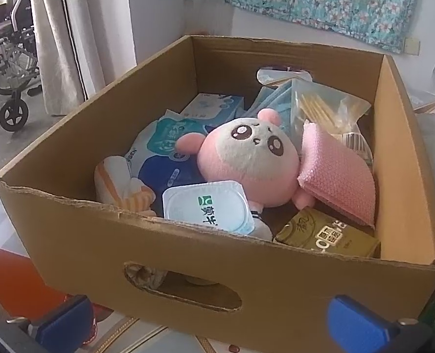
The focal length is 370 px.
[request] i need the depth for the box at pixel x=208, y=270
(Unit: cm) No need to be exact. Number only.
[reply] 20
[request] i need the depth for the plush at pixel x=247, y=163
(Unit: cm) No need to be exact. Number only.
[reply] 31
[request] i need the depth for the point at x=108, y=186
(Unit: cm) No need to be exact. Number only.
[reply] 30
[request] i need the depth for the point at x=251, y=67
(Unit: cm) No need to be exact. Number only.
[reply] 51
[request] i need the depth for the point at x=403, y=60
(Unit: cm) No need to be exact. Number only.
[reply] 167
[request] i need the depth for the point at x=215, y=175
(Unit: cm) No need to be exact. Number only.
[reply] 32
